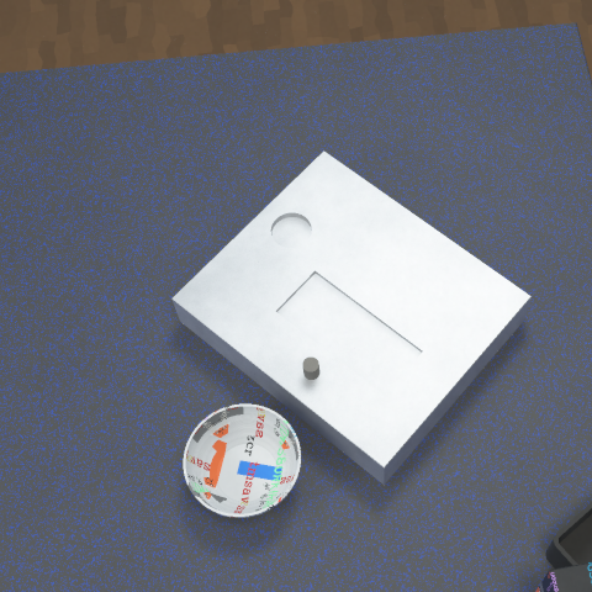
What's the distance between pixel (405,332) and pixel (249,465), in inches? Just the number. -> 6
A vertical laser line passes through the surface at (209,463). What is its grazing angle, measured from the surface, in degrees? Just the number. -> 43
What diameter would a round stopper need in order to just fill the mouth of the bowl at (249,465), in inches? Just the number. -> 3
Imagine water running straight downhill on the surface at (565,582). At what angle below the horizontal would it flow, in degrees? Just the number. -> 0
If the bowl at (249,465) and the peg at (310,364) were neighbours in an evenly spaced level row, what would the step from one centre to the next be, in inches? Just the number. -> 3
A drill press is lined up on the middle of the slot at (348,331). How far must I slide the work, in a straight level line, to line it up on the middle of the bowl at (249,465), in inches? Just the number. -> 5
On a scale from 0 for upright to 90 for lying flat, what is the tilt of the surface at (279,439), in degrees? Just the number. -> 36
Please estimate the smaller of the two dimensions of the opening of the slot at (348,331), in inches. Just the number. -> 2
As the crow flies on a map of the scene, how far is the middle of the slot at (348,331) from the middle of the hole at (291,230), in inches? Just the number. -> 4
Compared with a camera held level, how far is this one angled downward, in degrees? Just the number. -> 63
